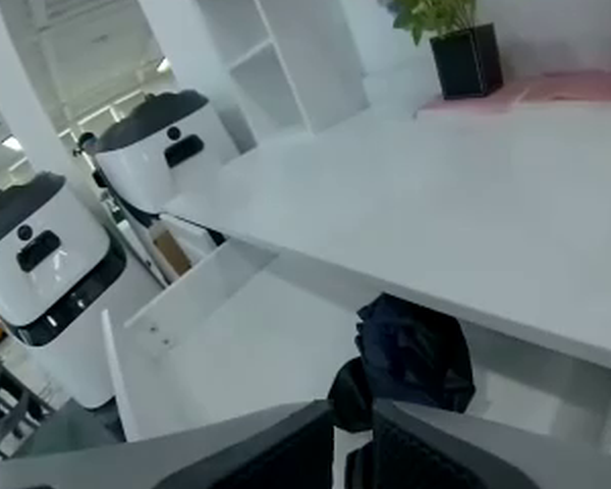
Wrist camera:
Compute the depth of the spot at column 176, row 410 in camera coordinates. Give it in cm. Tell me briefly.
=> 36.1 cm from the camera.
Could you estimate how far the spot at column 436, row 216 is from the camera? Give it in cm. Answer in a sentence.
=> The camera is 25.9 cm from the spot at column 436, row 216.
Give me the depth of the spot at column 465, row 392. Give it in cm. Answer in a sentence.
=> That's 20.0 cm.
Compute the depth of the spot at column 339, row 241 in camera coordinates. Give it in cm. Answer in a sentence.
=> I'd estimate 29.8 cm.
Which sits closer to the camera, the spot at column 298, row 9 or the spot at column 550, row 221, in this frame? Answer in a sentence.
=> The spot at column 550, row 221 is closer to the camera.
